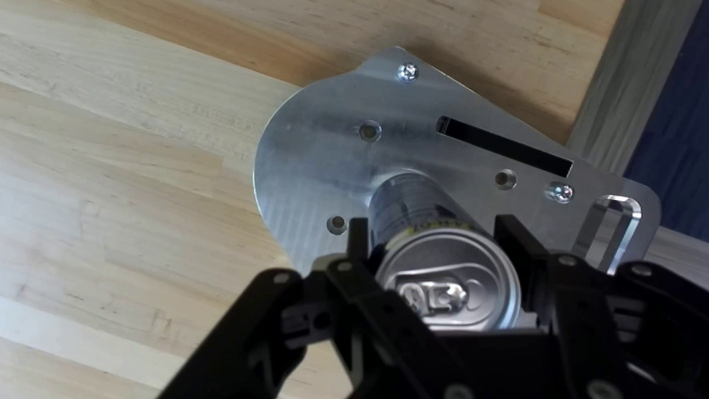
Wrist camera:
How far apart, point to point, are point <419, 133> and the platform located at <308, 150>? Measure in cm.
7.5 centimetres.
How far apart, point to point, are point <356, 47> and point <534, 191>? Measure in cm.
15.9 centimetres.
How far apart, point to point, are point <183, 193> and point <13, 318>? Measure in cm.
16.6 centimetres.
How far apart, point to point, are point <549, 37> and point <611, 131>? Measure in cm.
90.4 centimetres.
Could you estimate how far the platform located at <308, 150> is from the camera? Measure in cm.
27.4 centimetres.
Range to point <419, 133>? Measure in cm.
27.5 centimetres.
